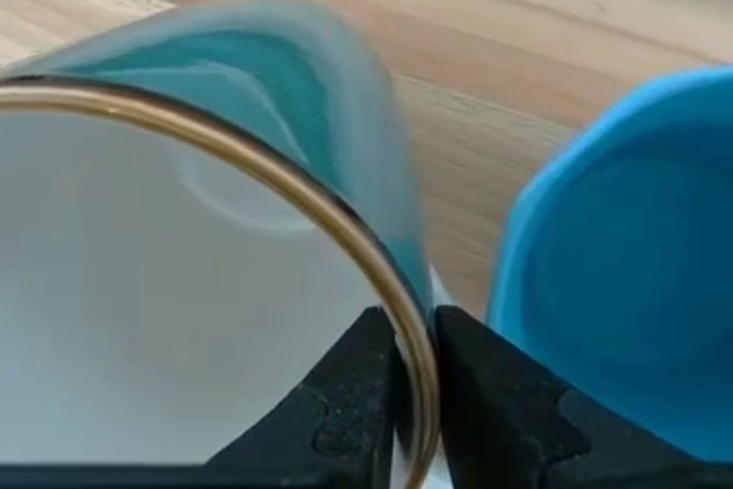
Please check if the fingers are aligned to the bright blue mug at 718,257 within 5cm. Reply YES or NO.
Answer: NO
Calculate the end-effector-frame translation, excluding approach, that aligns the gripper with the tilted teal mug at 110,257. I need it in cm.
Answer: Left 6.4cm; up 0.1cm
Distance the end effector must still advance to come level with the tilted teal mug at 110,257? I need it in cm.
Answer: 2.9cm
